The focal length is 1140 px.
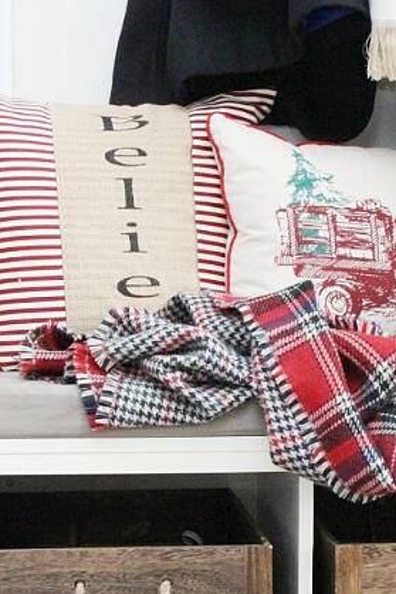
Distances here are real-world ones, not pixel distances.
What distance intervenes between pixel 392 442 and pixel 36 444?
1.24 feet

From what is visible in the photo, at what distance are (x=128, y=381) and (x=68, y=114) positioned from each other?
1.73 ft

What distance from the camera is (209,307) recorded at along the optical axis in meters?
1.33

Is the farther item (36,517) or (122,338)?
(36,517)

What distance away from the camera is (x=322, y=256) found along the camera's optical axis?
1.53m

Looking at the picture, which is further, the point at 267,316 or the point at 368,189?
the point at 368,189

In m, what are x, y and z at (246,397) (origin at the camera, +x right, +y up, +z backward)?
(0.05, -0.11, -1.22)

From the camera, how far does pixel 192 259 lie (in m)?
1.56

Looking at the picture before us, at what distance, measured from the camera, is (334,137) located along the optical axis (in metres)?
1.77

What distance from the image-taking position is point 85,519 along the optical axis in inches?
62.5

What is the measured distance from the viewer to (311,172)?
5.20ft

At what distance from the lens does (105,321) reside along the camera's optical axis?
1322 mm

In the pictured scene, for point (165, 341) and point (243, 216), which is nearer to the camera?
point (165, 341)

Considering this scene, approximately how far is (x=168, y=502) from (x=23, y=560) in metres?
0.46

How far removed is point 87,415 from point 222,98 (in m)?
0.66

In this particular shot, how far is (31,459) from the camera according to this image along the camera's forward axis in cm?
121

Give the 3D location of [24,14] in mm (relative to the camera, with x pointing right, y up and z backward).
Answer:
(-279, 451, -1884)

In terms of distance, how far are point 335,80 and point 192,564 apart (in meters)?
0.80

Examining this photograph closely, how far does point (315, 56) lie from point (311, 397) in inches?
26.3

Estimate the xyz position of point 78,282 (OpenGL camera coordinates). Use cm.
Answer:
(-16, 2, -149)

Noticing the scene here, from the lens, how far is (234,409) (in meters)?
1.23
